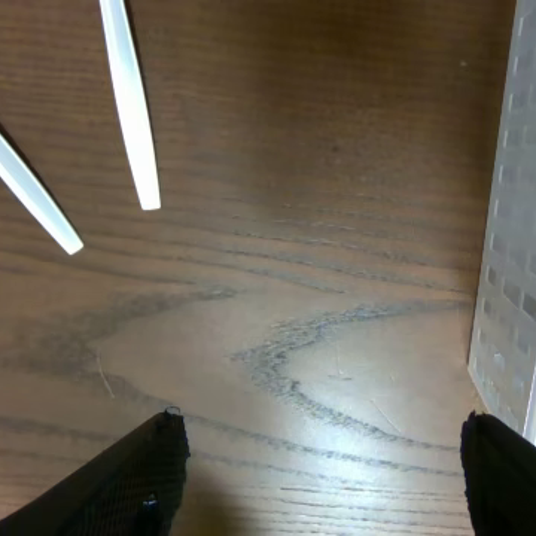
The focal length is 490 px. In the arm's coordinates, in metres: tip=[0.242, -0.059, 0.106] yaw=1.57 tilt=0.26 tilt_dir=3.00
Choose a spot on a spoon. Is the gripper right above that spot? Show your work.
Spoon: pixel (39, 201)
Spot straight below the gripper: (307, 291)
Gap right in the picture ≈ -0.112 m
Gap up in the picture ≈ 0.038 m
Picture right, in the arm's axes = (cos(yaw), sin(yaw)) = (cos(1.57), sin(1.57)) = (0.001, 1.000)
Picture up, in the arm's axes = (-sin(yaw), cos(yaw)) = (-1.000, 0.001)
Move = gap right × picture right + gap up × picture up = -0.112 × (0.001, 1.000) + 0.038 × (-1.000, 0.001) = (-0.038, -0.112) m
Goal = tip + move = (0.242, -0.059) + (-0.038, -0.112) = (0.204, -0.171) m
Distance to move = √((-0.038)² + (-0.112)²) = 0.118 m
Lined up (within 0.02 m)? 0.118 ≥ 0.02, so no
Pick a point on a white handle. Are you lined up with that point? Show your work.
White handle: pixel (122, 54)
Spot straight below the gripper: (307, 291)
Gap right in the picture ≈ -0.073 m
Gap up in the picture ≈ 0.096 m
Picture right, in the arm's axes = (cos(yaw), sin(yaw)) = (cos(1.57), sin(1.57)) = (0.001, 1.000)
Picture up, in the arm's axes = (-sin(yaw), cos(yaw)) = (-1.000, 0.001)
Move = gap right × picture right + gap up × picture up = -0.073 × (0.001, 1.000) + 0.096 × (-1.000, 0.001) = (-0.096, -0.073) m
Goal = tip + move = (0.242, -0.059) + (-0.096, -0.073) = (0.146, -0.132) m
Distance to move = √((-0.096)² + (-0.073)²) = 0.121 m
Lined up (within 0.02 m)? 0.121 ≥ 0.02, so no
